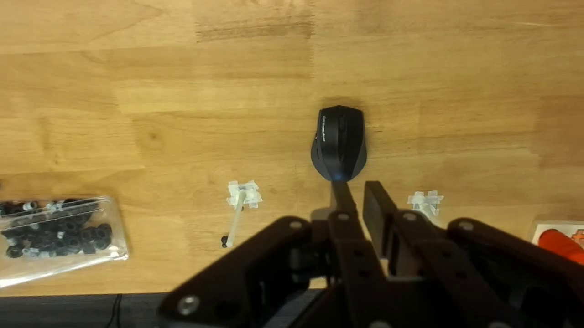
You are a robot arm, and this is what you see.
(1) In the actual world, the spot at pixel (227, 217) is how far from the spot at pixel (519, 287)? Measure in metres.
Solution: 0.416
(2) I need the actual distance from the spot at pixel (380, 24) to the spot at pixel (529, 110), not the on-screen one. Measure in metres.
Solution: 0.216
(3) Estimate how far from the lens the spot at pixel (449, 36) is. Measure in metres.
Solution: 0.380
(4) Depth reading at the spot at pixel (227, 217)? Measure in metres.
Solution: 0.483
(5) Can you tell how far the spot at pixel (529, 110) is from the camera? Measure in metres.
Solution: 0.412
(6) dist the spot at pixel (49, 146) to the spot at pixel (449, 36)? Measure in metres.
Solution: 0.520
